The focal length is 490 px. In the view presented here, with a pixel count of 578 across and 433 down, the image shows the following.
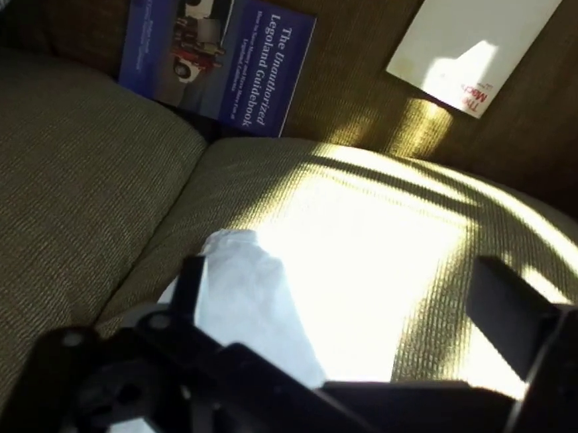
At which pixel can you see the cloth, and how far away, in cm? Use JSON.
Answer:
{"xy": [246, 294], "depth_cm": 36.9}

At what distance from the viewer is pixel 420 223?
1.522ft

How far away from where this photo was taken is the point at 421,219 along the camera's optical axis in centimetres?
46.9

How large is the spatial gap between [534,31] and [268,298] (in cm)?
42.5

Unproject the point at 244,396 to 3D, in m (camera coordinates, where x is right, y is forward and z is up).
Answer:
(-0.008, 0.083, -0.031)

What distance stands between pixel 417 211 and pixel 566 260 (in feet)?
0.45

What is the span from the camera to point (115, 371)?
10.7 cm

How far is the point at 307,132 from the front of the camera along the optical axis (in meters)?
0.63

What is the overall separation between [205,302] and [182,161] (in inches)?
10.42

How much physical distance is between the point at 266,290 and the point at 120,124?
285 mm

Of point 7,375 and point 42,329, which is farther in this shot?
point 42,329

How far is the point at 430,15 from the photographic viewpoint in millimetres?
562

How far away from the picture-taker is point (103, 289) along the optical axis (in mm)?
446

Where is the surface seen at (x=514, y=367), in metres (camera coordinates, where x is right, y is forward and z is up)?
(0.062, 0.140, -0.042)

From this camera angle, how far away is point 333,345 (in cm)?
36.0

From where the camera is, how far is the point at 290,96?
0.61m

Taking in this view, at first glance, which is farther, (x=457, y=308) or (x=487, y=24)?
(x=487, y=24)

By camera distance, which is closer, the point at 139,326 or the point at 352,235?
the point at 139,326
